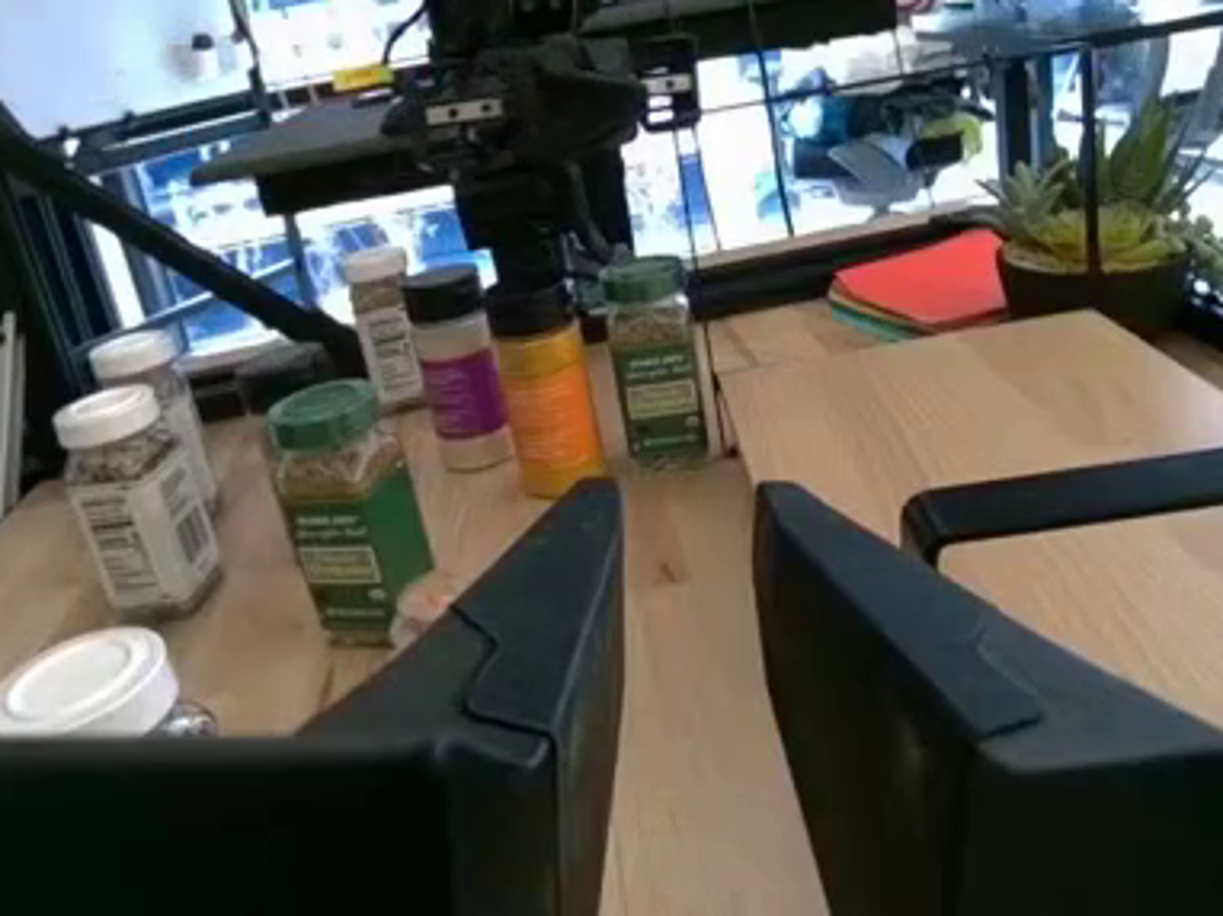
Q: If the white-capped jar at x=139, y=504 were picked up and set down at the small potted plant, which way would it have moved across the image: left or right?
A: right
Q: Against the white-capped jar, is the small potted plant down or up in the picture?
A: up
